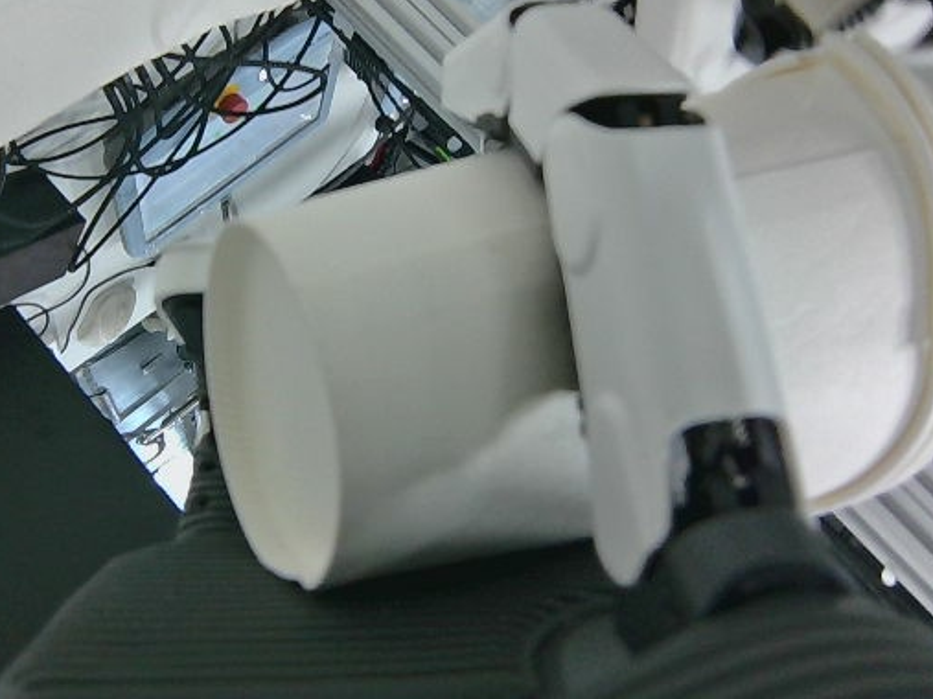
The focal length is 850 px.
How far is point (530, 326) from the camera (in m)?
0.089
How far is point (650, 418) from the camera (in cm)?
7.3
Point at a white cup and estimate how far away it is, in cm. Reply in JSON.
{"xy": [381, 366], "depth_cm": 8.7}
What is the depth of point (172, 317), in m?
0.183
